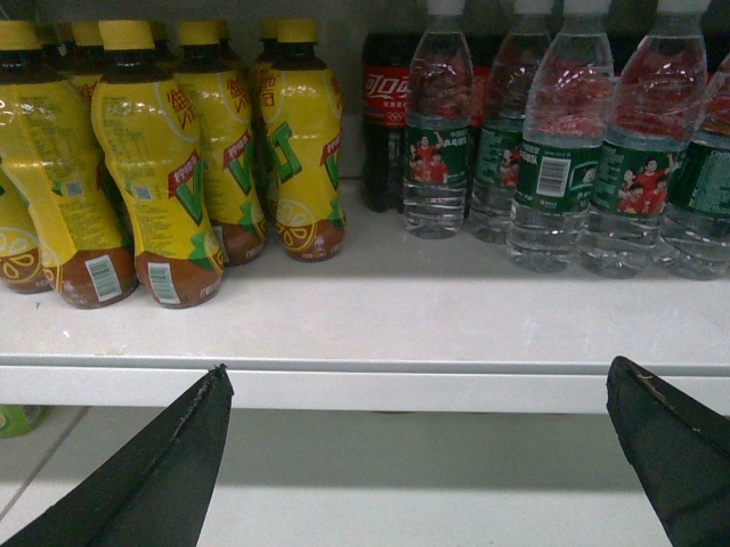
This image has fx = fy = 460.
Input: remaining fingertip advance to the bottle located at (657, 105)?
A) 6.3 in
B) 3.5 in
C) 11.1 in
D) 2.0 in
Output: C)
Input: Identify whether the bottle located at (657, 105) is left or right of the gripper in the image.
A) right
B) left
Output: A)
